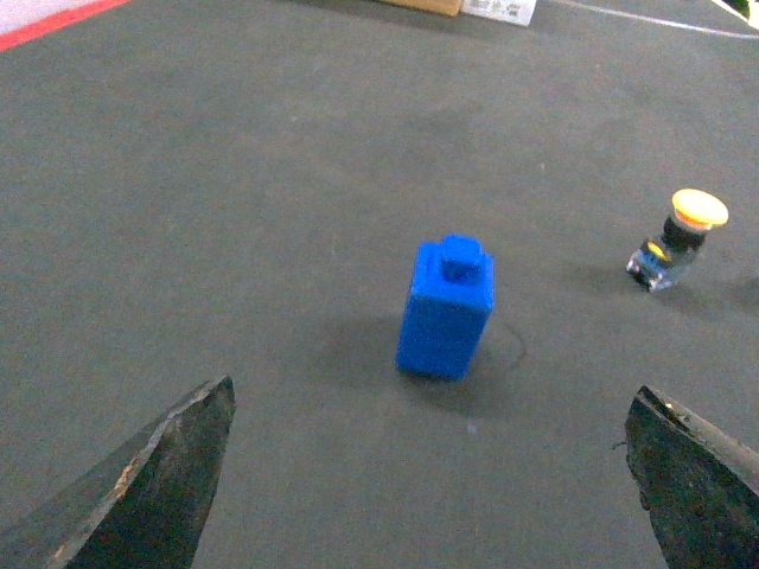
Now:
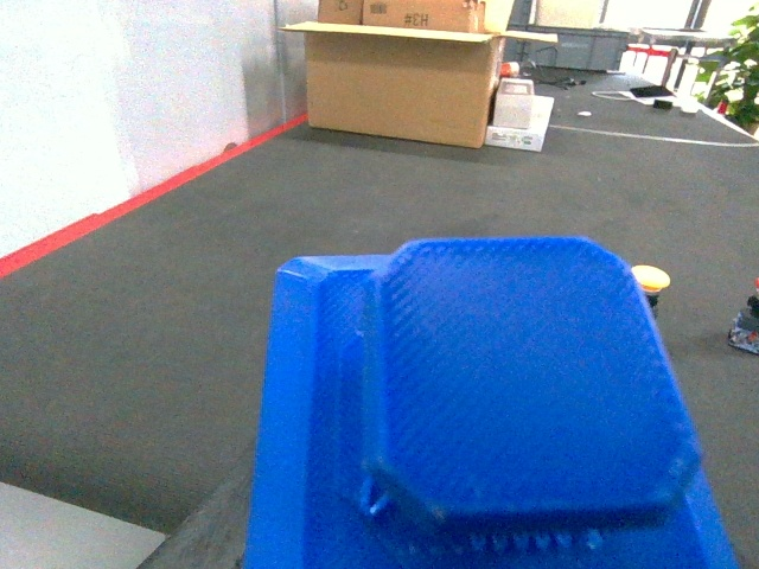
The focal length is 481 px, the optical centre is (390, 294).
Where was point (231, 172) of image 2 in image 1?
[121, 23]
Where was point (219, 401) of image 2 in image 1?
[66, 392]
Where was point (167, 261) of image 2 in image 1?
[6, 151]
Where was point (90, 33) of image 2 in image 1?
out of view
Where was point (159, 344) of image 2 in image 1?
out of view
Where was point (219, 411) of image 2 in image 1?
[64, 412]
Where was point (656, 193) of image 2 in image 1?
[663, 89]
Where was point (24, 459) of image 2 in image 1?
out of view
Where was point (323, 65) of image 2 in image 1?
out of view
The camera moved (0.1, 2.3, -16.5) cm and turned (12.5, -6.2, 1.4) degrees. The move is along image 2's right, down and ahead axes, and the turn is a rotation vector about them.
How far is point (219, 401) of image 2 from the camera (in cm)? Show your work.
Match in image 1: (66, 392)
Lens distortion: small
Corrected for the turn = (66, 392) rotated by (-12.5, 6.2, -1.4) degrees = (121, 505)
Shift in y = 505 - 401 = 104 px
Pixels from centre = 505 - 294 = 211 px
Depth = (focal length * move down - pixels from centre * move ahead) / shift = (481 * 2.3 - 211 * (-16.5)) / 104 = (1106.3 - (-3481.5)) / 104 = 4587.8 / 104 = 44.1 cm
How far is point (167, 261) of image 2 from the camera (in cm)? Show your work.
Match in image 1: (6, 151)
Lens distortion: small
Corrected for the turn = (6, 151) rotated by (-12.5, 6.2, -1.4) degrees = (94, 274)
Shift in x = 94 - 167 = -73 px
Pixels from centre = 94 - 390 = -296 px
Depth = (focal length * move right - pixels from centre * move ahead) / shift = (481 * 0.1 - (-296) * (-16.5)) / (-73) = (48.1 - 4884) / (-73) = -4835.9 / (-73) = 66.2 cm
